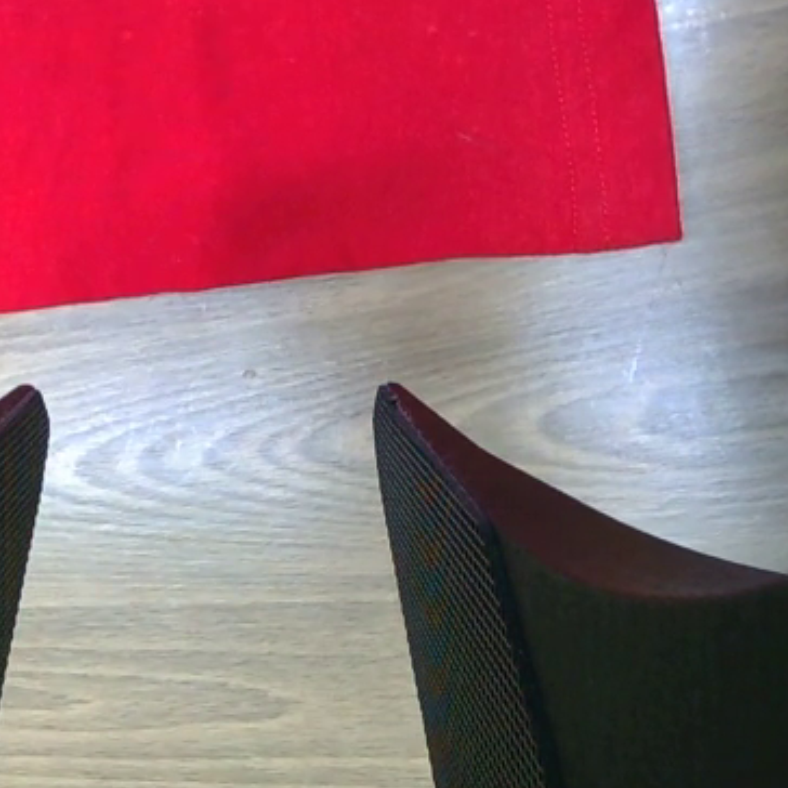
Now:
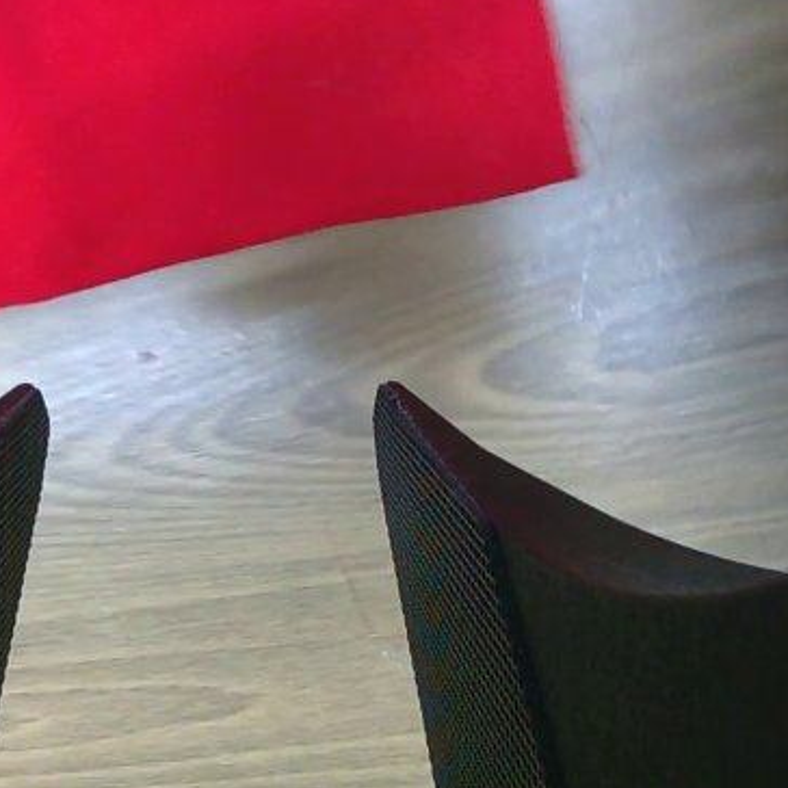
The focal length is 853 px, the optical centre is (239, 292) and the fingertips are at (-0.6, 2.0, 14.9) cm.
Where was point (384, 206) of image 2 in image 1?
[504, 246]
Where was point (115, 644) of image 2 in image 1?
[175, 636]
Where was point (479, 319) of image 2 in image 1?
[543, 375]
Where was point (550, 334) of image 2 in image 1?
[603, 395]
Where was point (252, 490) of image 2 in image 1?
[322, 504]
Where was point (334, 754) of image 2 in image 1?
[361, 770]
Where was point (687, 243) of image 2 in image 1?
[729, 330]
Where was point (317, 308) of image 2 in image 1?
[405, 348]
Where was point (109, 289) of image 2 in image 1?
[249, 292]
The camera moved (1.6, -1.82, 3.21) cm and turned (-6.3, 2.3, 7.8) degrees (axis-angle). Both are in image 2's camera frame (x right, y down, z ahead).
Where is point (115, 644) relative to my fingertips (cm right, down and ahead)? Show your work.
Match in image 1: (175, 636)
Lens distortion: small
With the camera's turn undone = (175, 636) rotated by (6.3, -2.3, -7.8) degrees = (183, 540)
Parallax in y = 540 − 644 = -104 px
Pixels from centre = 540 − 292 = 248 px
Depth = (focal length × move down − pixels from centre × move ahead) ÷ parallax = (853 × (-1.82) − 248 × 3.21) ÷ (-104) = (-1552.46 − 796.08) ÷ (-104) = -2348.54 ÷ (-104) = 22.6 cm
Right of the camera = (x − centre x) × depth ÷ focal length = (115 − 239) × 22.6 ÷ 853 = -3.3 cm
Down from the camera = (y − centre y) × depth ÷ focal length = (644 − 292) × 22.6 ÷ 853 = 9.3 cm
From the fingertips = (right, down, depth) − fingertips = (-3.3, 9.3, 22.6) − (-0.6, 2.0, 14.9) = (-2.7, 7.3, 7.7) cm
Between the fingers? no
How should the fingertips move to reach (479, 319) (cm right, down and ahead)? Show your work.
Match in image 1: (543, 375)
Lens distortion: small
With the camera's turn undone = (543, 375) rotated by (6.3, -2.3, -7.8) degrees = (506, 242)
Parallax in y = 242 − 319 = -77 px
Pixels from centre = 242 − 292 = -50 px
Depth = (focal length × move down − pixels from centre × move ahead) ÷ parallax = (853 × (-1.82) − (-50) × 3.21) ÷ (-77) = (-1552.46 − (-160.5)) ÷ (-77) = -1391.96 ÷ (-77) = 18.1 cm
Right of the camera = (x − centre x) × depth ÷ focal length = (479 − 239) × 18.1 ÷ 853 = 5.1 cm
Down from the camera = (y − centre y) × depth ÷ focal length = (319 − 292) × 18.1 ÷ 853 = 0.6 cm
From the fingertips = (right, down, depth) − fingertips = (5.1, 0.6, 18.1) − (-0.6, 2.0, 14.9) = (5.7, -1.4, 3.2) cm
Between the fingers? no
